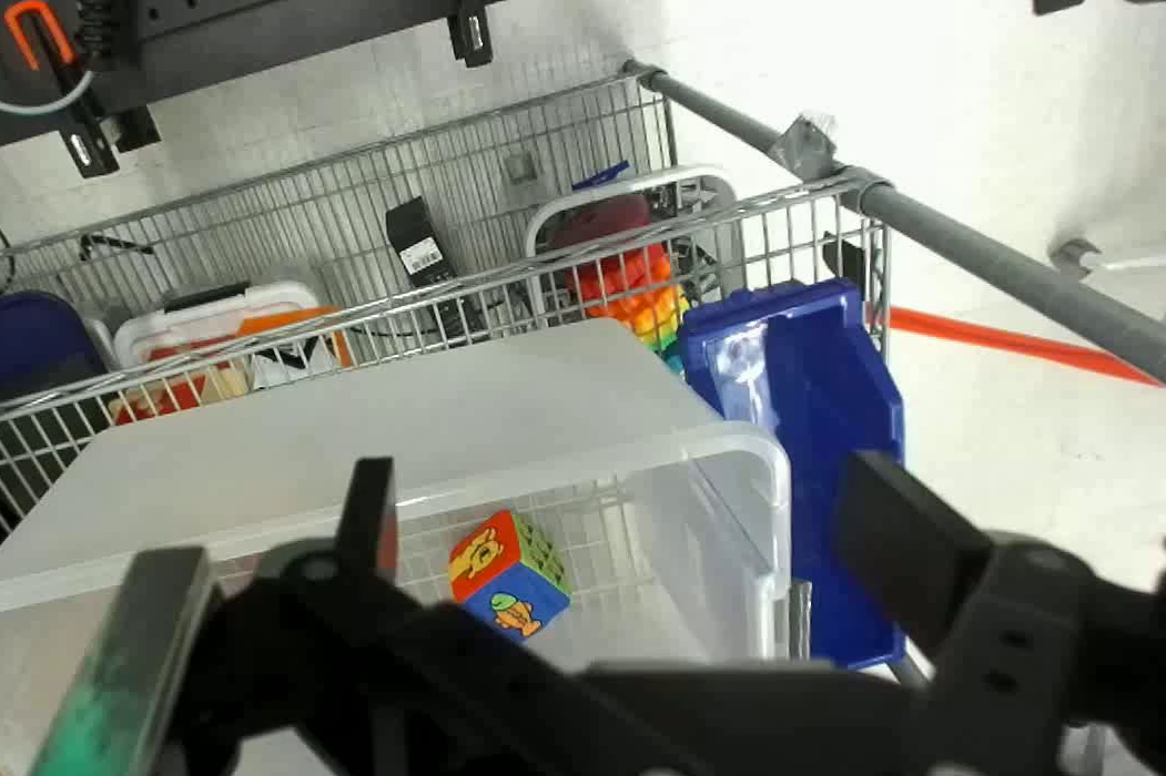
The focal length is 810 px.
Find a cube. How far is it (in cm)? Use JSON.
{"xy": [506, 567], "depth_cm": 72.7}
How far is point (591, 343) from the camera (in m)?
0.694
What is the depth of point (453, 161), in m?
1.420
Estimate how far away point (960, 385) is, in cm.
175.2
